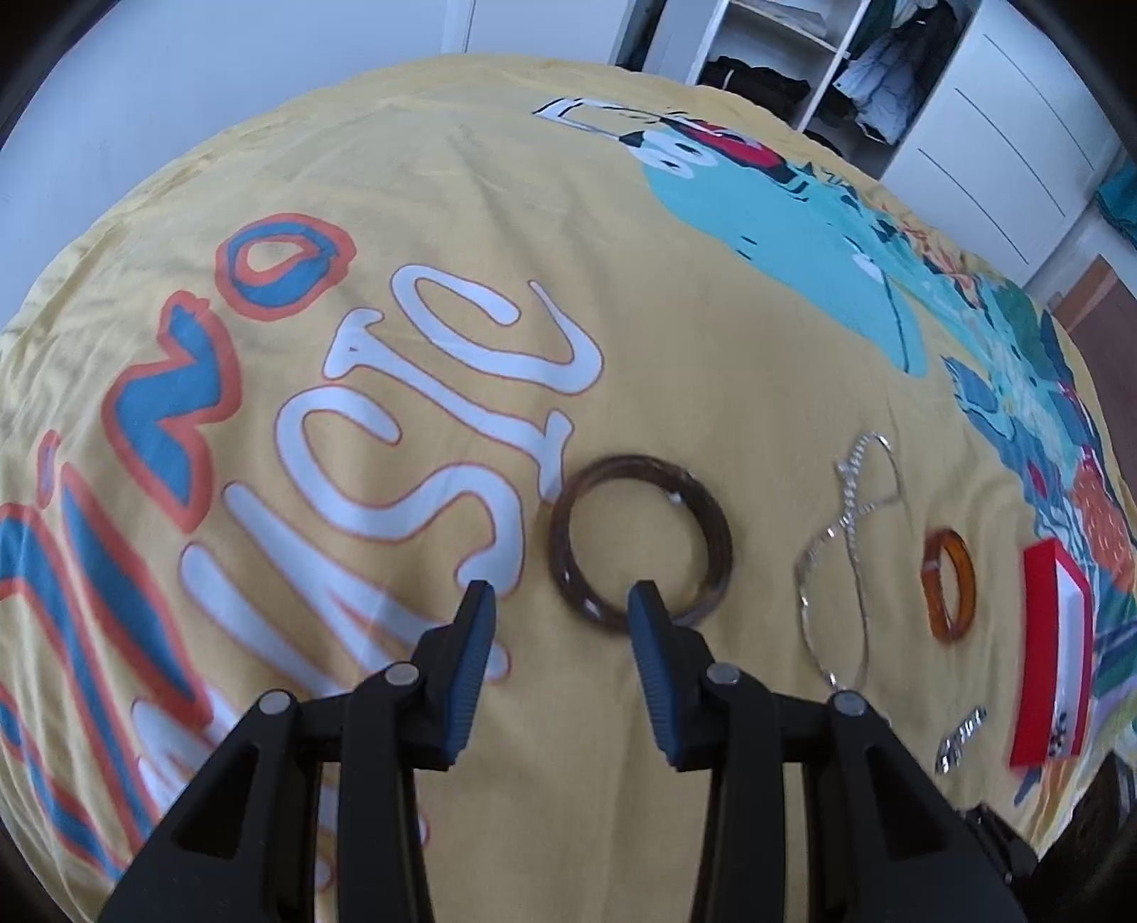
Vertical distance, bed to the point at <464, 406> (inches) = 0.0
